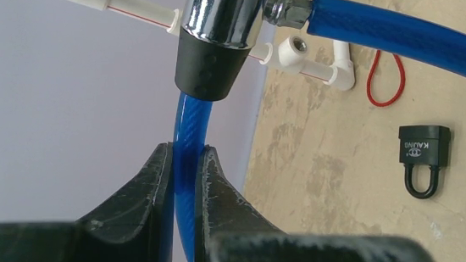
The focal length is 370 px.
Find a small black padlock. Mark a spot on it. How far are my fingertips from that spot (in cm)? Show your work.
Where the fingertips would meet: at (187, 153), depth ≈ 14.8 cm
Small black padlock: at (424, 139), depth ≈ 43.5 cm
Forward = object depth - fingertip depth = 43.5 - 14.8 = 28.7 cm
Right of the fingertips ≈ 27.0 cm
Down from the fingertips ≈ 3.1 cm
Distance = sqrt(forward^2 + right^2 + down^2) = sqrt(28.7^2 + 27.0^2 + 3.1^2) = 39.5 cm
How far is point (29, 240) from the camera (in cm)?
3.2
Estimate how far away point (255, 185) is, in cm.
78.9
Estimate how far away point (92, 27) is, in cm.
75.1
